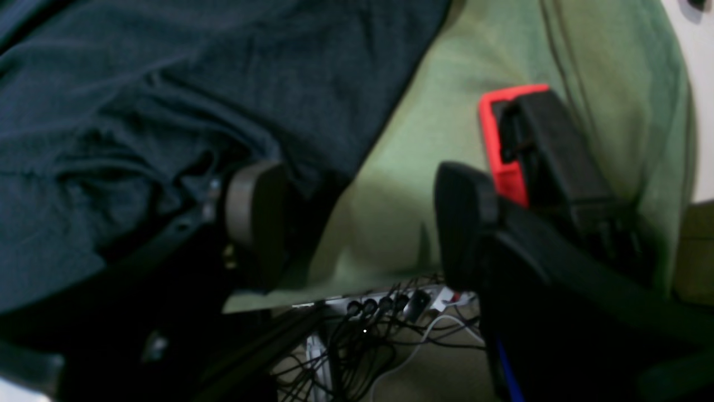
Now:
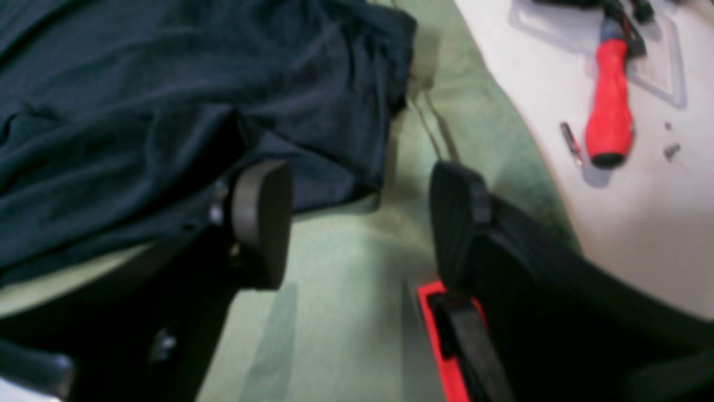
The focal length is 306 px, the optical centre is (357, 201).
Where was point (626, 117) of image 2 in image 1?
out of view
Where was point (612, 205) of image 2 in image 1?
out of view
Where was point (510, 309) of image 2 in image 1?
on the gripper
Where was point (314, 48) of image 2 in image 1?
out of view
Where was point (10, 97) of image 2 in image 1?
out of view
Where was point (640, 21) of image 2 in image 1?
out of view
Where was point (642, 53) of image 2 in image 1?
out of view
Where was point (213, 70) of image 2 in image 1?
out of view
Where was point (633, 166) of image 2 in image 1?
out of view
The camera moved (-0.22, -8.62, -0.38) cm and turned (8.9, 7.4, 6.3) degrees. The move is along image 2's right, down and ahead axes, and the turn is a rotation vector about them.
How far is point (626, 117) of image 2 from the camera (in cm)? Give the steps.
Same point in image 1: out of view, so can't triangulate
Depth ~ 17.7 cm
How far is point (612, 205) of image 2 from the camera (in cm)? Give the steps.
Same point in image 1: out of view, so can't triangulate
Depth ~ 17.1 cm
